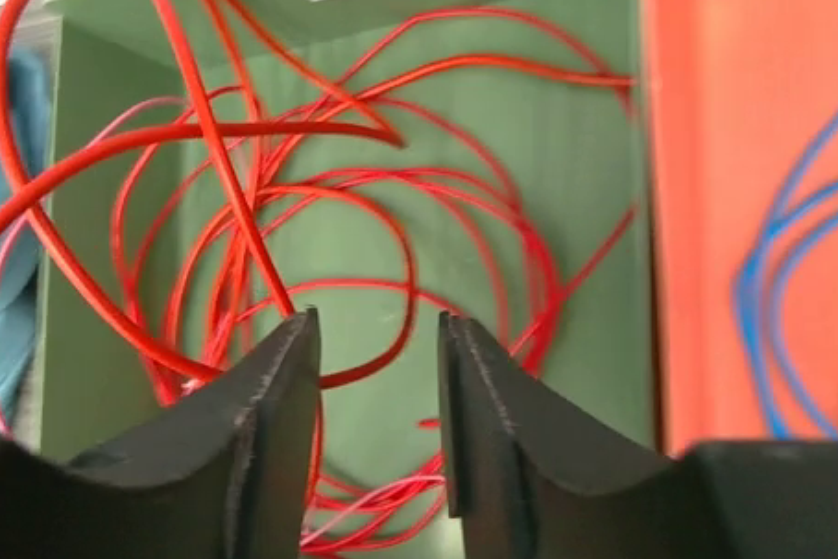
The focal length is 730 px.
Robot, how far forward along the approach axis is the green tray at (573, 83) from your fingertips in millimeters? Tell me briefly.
About 87 millimetres along the axis.
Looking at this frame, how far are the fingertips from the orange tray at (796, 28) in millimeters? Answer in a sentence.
It's 131 millimetres.
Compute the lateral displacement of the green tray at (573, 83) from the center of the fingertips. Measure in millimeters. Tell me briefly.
54 millimetres right.
